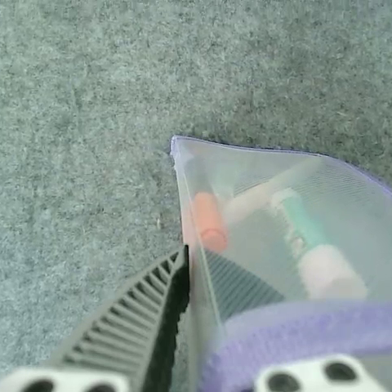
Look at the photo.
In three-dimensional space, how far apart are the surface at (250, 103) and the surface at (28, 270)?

19.7 cm

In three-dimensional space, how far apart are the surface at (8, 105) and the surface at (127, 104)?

7.9 cm

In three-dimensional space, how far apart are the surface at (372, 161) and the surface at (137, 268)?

19.4 cm

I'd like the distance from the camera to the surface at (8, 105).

26.2 cm

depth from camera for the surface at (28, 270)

26.6 cm

